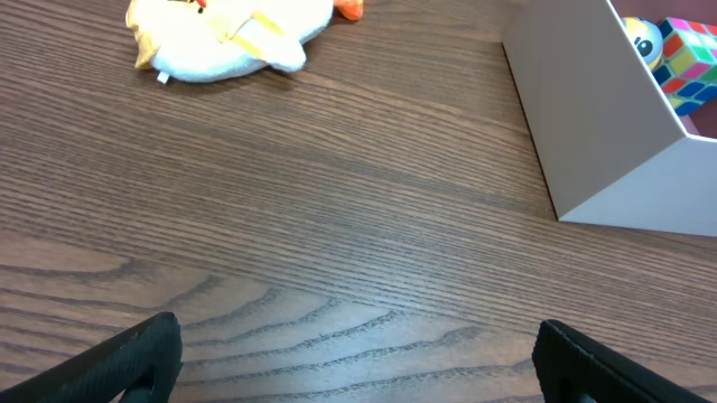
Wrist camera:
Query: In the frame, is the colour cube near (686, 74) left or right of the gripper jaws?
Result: right
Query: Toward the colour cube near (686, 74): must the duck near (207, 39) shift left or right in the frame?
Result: right
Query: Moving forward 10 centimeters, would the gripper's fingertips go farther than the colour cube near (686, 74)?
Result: no
